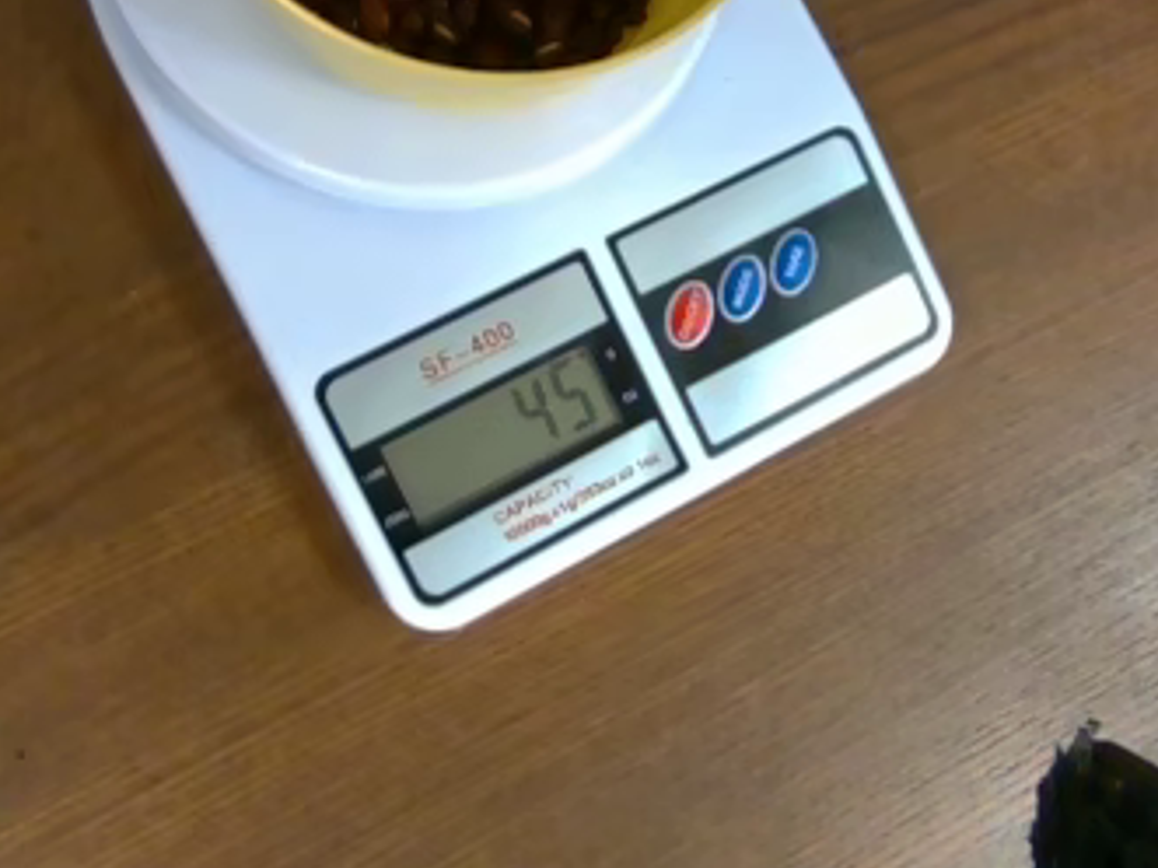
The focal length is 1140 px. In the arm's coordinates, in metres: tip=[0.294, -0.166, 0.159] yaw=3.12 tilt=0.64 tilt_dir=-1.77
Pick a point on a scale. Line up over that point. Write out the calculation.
Scale: pixel (285, 246)
Going straight down, the gripper lands at: (421, 664)
Offset right in the picture ≈ -0.034 m
Offset up in the picture ≈ 0.089 m
Picture right, in the arm's axes = (cos(yaw), sin(yaw)) = (cos(3.12), sin(3.12)) = (-1.000, 0.022)
Picture up, in the arm's axes = (-sin(yaw), cos(yaw)) = (-0.022, -1.000)
Move = offset right × picture right + offset up × picture up = -0.034 × (-1.000, 0.022) + 0.089 × (-0.022, -1.000) = (0.032, -0.090) m
Goal = tip + move = (0.294, -0.166) + (0.032, -0.090) = (0.326, -0.256) m
Length of the move = √(0.032² + (-0.090)²) = 0.096 m
Lined up before the move (within 0.02 m)? 0.096 ≥ 0.02, so no
